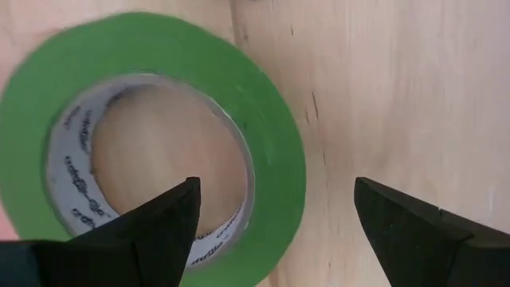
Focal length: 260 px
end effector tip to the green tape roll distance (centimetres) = 7.8
